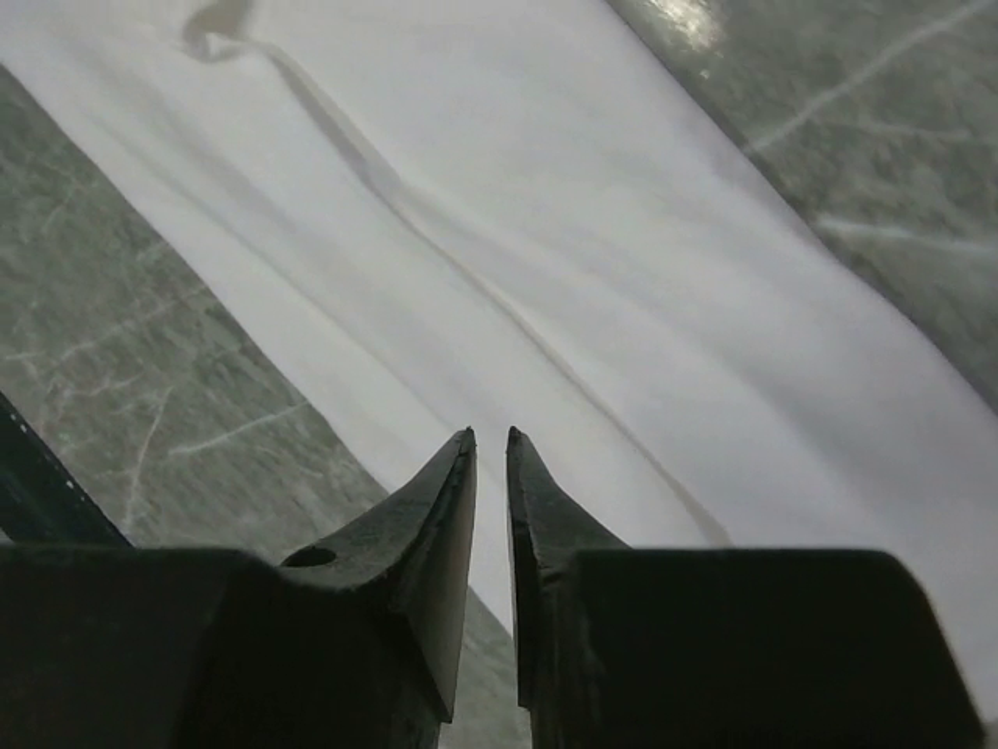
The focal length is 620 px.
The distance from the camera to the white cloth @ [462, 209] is 9.6 inches.
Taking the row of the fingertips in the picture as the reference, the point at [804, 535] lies below it.
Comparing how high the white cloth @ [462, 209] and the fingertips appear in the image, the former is higher.
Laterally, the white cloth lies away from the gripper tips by 0.6 inches to the left.
